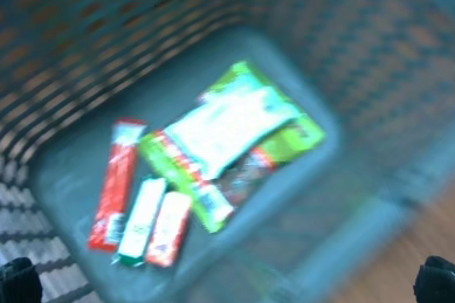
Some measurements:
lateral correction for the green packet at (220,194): left
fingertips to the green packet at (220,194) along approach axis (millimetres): 292
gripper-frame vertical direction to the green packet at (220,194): down
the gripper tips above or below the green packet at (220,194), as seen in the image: below
